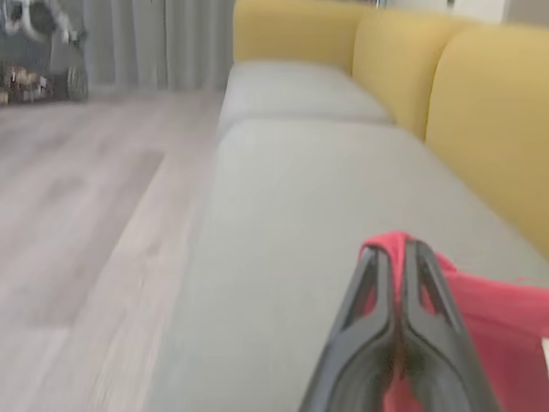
Distance of the point at [207, 74] relative to the grey seat at [277, 233]? Report lengths in inches. Say it as you would aloud. one hundred sixteen inches
Is the grey seat at [277, 233] farther from the camera than the point at [311, 161]? no
How far off is the point at [245, 56] from whoever took this picture? Report lengths in inches. Say it as you would aloud. one hundred three inches
Is the point at [292, 213] less than 24 inches from the camera? no
Determine whether the point at [526, 200] is located at a distance greater than 70 inches from the camera. no
How much farther than the point at [237, 57] is the point at [207, 74] from the camera? Report lengths in inches. Say it as you would aloud. thirty-two inches
Camera distance of the point at [45, 265]? Report lengths in inches. Say it as you would aloud. fifty-four inches
